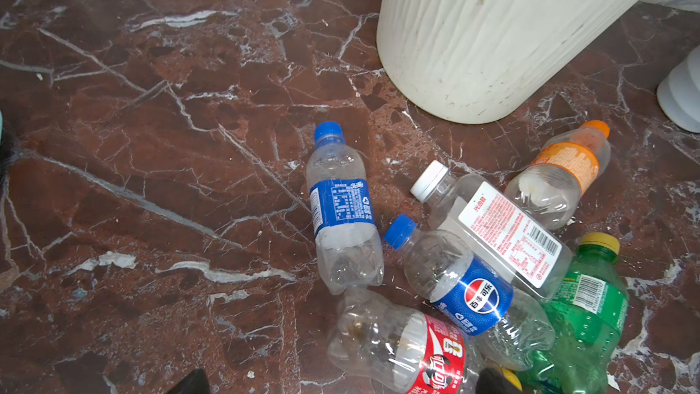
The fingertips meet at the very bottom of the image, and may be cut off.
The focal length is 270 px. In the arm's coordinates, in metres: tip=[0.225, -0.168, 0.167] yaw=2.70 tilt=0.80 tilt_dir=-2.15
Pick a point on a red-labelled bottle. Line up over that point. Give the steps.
Red-labelled bottle: pixel (411, 354)
Going straight down, the gripper lands at: (314, 352)
Error right in the picture ≈ 0.067 m
Error up in the picture ≈ 0.002 m
Picture right, in the arm's axes = (cos(yaw), sin(yaw)) = (cos(2.70), sin(2.70)) = (-0.904, 0.427)
Picture up, in the arm's axes = (-sin(yaw), cos(yaw)) = (-0.427, -0.904)
Move = error right × picture right + error up × picture up = 0.067 × (-0.904, 0.427) + 0.002 × (-0.427, -0.904) = (-0.061, 0.027) m
Target = tip + move = (0.225, -0.168) + (-0.061, 0.027) = (0.164, -0.141) m
Distance to move = √((-0.061)² + 0.027²) = 0.067 m
Lined up before the move (within 0.02 m)? 0.067 ≥ 0.02, so no
